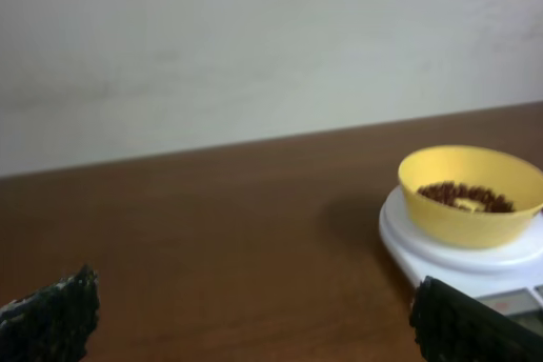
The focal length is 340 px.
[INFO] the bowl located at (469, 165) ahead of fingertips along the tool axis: 25.1 cm
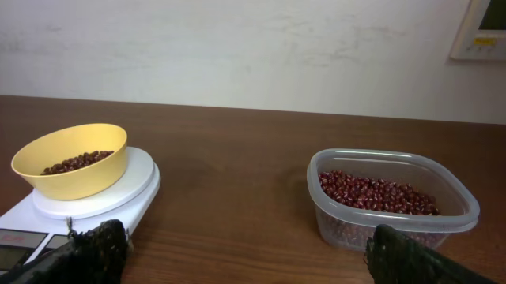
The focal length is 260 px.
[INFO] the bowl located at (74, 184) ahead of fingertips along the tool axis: 15.6 cm
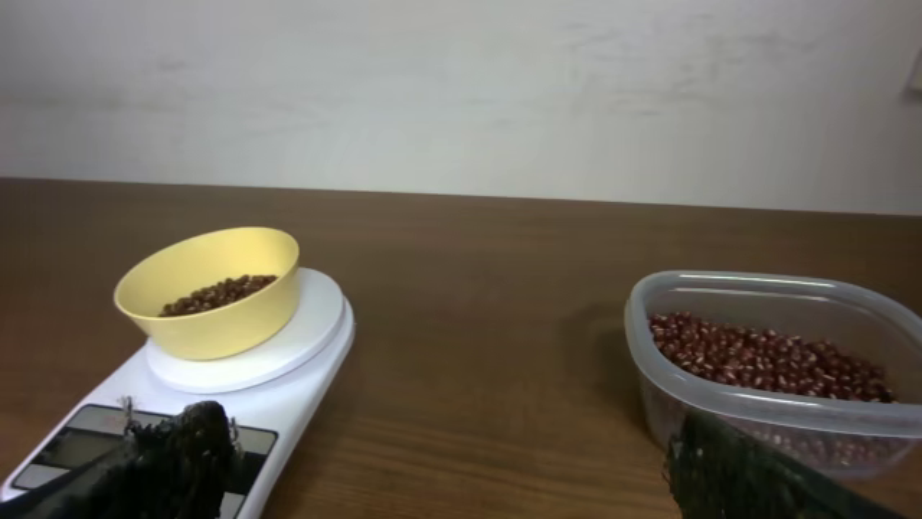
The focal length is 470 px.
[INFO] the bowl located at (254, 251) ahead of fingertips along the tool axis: 27.4 cm
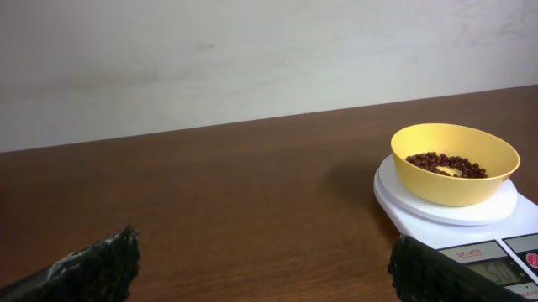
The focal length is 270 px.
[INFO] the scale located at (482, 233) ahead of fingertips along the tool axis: 13.6 cm
